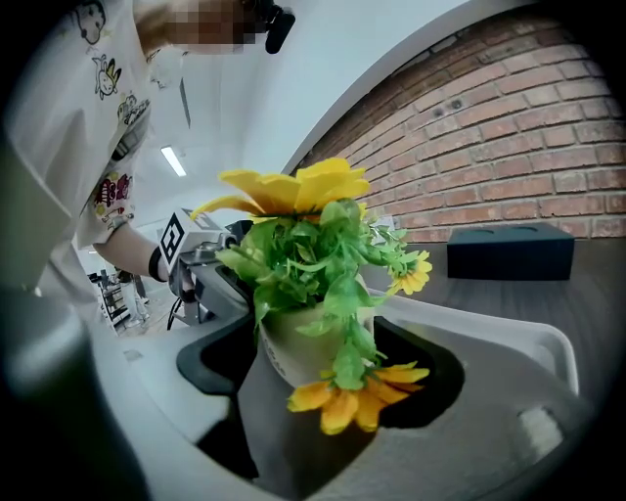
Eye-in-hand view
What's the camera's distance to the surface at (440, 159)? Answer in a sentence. The camera sees the surface at (440, 159) at a depth of 0.355 m.
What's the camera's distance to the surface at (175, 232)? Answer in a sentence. The camera sees the surface at (175, 232) at a depth of 0.148 m.
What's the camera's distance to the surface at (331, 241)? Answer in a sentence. The camera sees the surface at (331, 241) at a depth of 0.075 m.
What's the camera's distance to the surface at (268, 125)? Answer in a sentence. The camera sees the surface at (268, 125) at a depth of 1.149 m.
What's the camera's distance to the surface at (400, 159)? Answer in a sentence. The camera sees the surface at (400, 159) at a depth of 0.475 m.
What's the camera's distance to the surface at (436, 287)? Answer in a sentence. The camera sees the surface at (436, 287) at a depth of 0.214 m.
